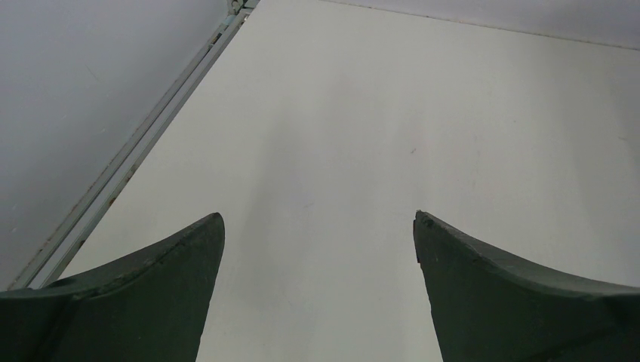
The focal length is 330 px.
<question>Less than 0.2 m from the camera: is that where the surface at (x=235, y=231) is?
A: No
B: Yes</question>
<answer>A</answer>
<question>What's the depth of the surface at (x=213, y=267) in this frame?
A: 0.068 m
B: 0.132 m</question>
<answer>B</answer>
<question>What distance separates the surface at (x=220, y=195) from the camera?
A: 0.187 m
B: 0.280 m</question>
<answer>B</answer>
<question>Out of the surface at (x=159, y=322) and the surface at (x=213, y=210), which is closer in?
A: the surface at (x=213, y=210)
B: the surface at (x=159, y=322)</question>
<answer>B</answer>
